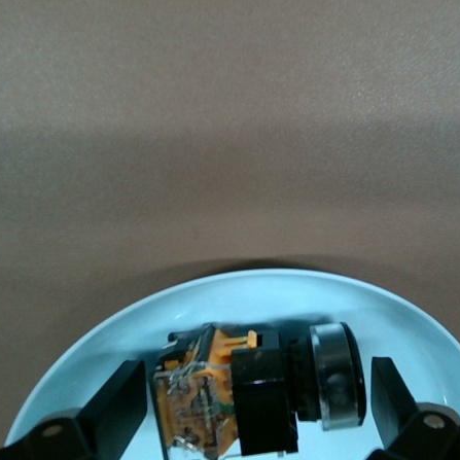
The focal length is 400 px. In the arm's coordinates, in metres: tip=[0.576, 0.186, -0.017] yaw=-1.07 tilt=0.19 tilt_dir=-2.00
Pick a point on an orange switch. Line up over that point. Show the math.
Orange switch: at (222, 398)
Where the gripper would land: (260, 368)
Offset right in the image ≈ -0.012 m
Offset up in the image ≈ 0.015 m, ignoring height (the point only appears below the landing spot because of the viewpoint)
Image right, in the arm's axes = (cos(yaw), sin(yaw)) = (cos(-1.07), sin(-1.07)) = (0.480, -0.877)
Image up, in the arm's axes = (-sin(yaw), cos(yaw)) = (0.877, 0.480)
Move = offset right × image right + offset up × image up = -0.012 × (0.480, -0.877) + 0.015 × (0.877, 0.480) = (0.007, 0.018) m
Goal = tip + move = (0.576, 0.186) + (0.007, 0.018) = (0.583, 0.204) m
Distance to move = √(0.007² + 0.018²) = 0.019 m
Already lined up (within 0.02 m)? 0.019 < 0.02, so yes
